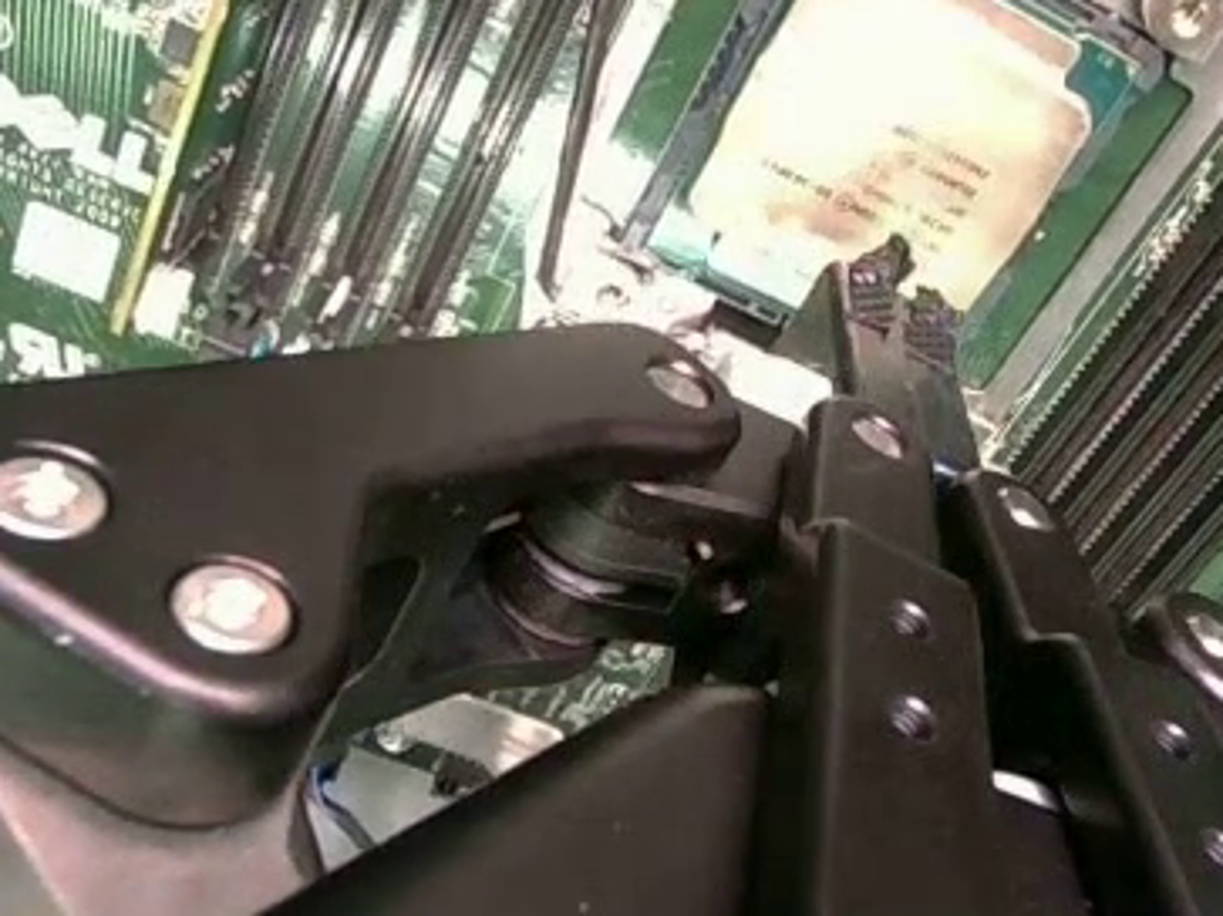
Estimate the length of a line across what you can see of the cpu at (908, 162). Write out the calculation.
Real span ≈ 4.2 cm
Edge pixels: (752, 74), (1028, 229)
Span in the image = √((1028 − 752)² + (229 − 74)²) = 317 px
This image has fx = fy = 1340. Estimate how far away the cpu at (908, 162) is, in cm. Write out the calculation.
Depth = focal length × real span / span in the image = 1340 × 4.2 / 317 = 17.8 cm
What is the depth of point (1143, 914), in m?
0.082
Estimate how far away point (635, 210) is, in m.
0.182
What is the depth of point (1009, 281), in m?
0.188
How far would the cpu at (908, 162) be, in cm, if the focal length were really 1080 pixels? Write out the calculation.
Depth = focal length × real span / span in the image = 1080 × 4.2 / 317 = 14.3 cm
